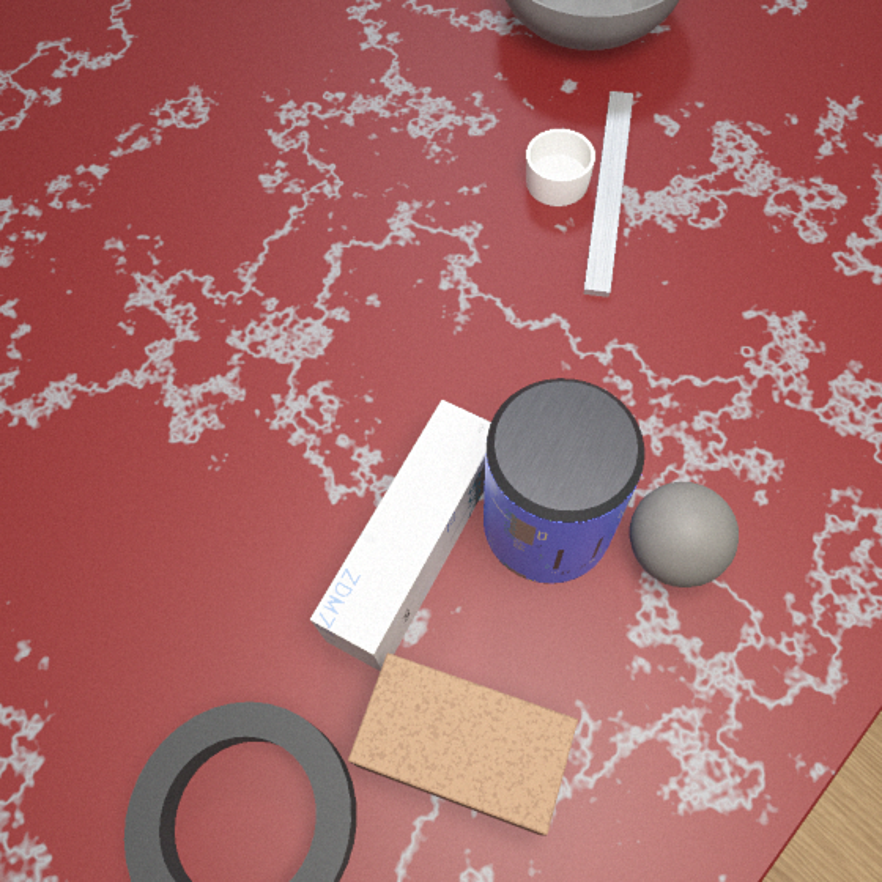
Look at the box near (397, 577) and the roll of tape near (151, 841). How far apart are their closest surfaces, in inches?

About 1.6 inches.

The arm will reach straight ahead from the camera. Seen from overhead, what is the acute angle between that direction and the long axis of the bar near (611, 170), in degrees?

About 14 degrees.

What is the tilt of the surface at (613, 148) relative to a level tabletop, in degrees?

About 1 degree.

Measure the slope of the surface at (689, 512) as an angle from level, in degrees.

About 8 degrees.

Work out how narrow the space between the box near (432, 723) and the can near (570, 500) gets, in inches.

About 2.7 inches.

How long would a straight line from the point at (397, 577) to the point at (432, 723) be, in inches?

About 2.8 inches.

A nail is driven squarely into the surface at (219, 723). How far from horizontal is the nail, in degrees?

About 90 degrees.

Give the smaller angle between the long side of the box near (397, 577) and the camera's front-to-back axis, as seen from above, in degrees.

About 32 degrees.

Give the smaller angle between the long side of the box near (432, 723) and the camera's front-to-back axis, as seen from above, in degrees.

About 67 degrees.

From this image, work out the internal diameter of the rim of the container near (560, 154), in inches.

About 1.6 inches.

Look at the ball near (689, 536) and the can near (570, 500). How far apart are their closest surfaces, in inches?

About 0.3 inches.

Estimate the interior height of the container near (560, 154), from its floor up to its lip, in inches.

About 0.8 inches.

